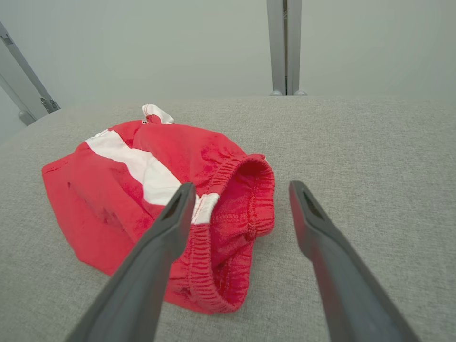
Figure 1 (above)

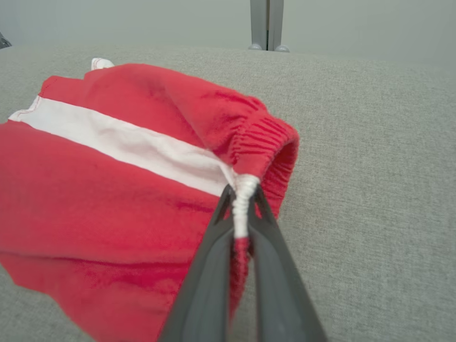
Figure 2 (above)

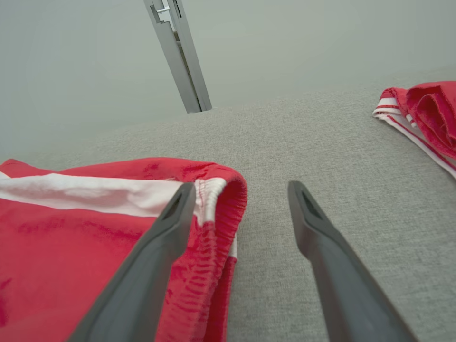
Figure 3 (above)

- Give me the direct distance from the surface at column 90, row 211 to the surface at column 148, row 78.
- It comes to 21 inches.
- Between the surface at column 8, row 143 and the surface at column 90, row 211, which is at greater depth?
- The surface at column 8, row 143 is further away.
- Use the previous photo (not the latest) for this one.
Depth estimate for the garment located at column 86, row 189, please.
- The camera is 7 inches from the garment located at column 86, row 189.
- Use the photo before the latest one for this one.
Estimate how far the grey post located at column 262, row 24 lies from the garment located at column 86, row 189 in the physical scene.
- roughly 23 inches
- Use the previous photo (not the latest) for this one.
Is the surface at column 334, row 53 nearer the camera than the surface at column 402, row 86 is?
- no
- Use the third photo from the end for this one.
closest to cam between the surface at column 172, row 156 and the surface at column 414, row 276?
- The surface at column 414, row 276, I think.
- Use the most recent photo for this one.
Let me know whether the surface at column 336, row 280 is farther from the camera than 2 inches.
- yes
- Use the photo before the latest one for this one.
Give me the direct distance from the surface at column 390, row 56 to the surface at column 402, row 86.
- Straight line: 15 inches.
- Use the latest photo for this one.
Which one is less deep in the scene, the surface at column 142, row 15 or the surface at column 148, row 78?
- Looks like the surface at column 142, row 15.
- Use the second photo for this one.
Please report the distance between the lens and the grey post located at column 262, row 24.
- 22 inches from the camera.
